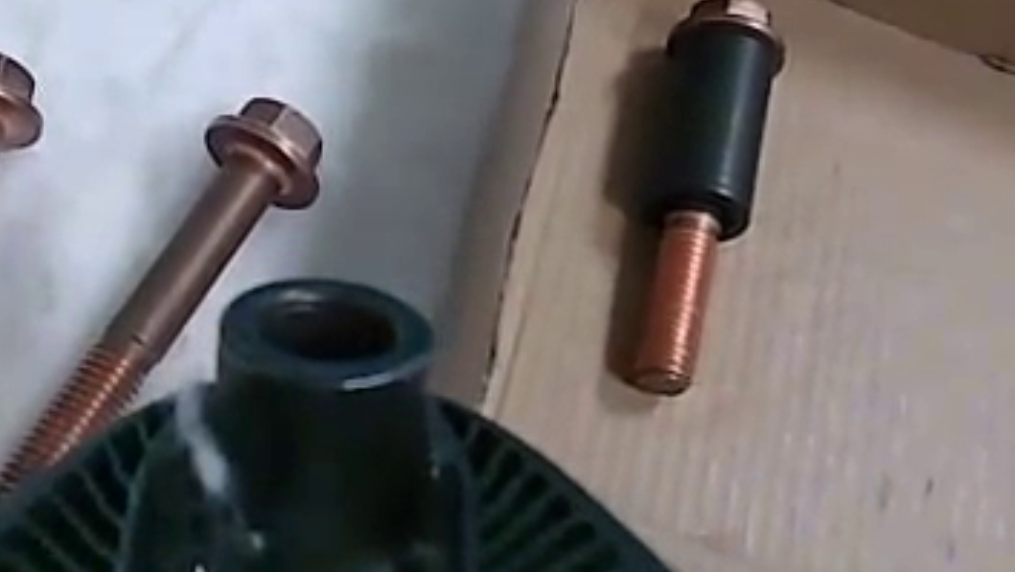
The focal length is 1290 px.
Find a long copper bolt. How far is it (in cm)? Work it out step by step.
Position in the image: (726, 53)
Endpoints: (654, 190), (751, 202)
Size in pixels = √((751 − 654)² + (202 − 190)²) = 98 px
Real size ≈ 1.8 cm
Depth = focal length × real size / size in pixels = 1290 × 1.8 / 98 = 23.7 cm
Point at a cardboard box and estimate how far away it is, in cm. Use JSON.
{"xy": [956, 475], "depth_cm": 24.8}
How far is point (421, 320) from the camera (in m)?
0.128
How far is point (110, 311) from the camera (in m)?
0.221
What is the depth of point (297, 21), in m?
0.261
